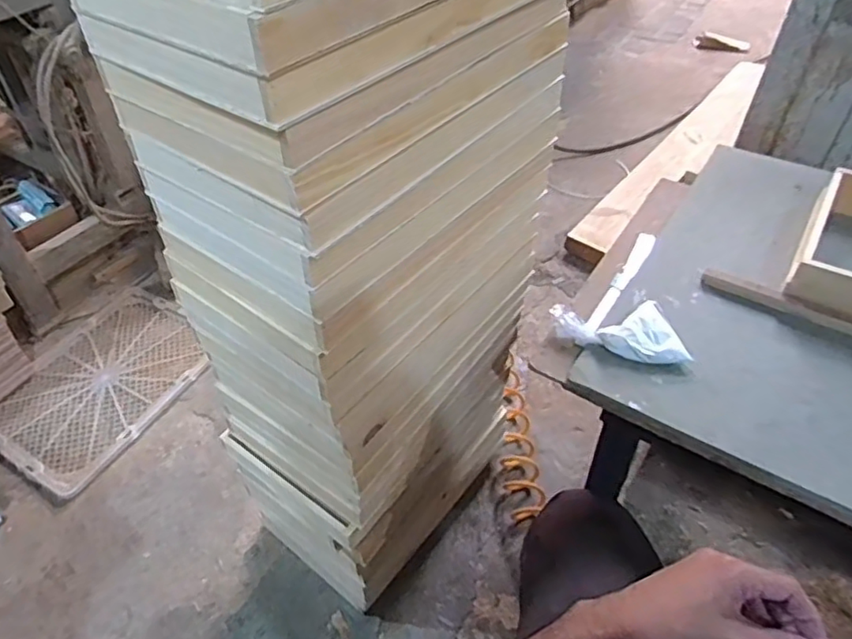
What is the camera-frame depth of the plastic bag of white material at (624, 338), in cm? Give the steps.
Edge pixels: (555, 336), (678, 336)
Physical span across the line of sight ≈ 15.0 cm
Span in pixels = 678 − 555 = 123 px
Focal length ≈ 600 px
Depth = focal length × physical span ÷ span in pixels = 600 × 15.0 ÷ 123 = 73.2 cm
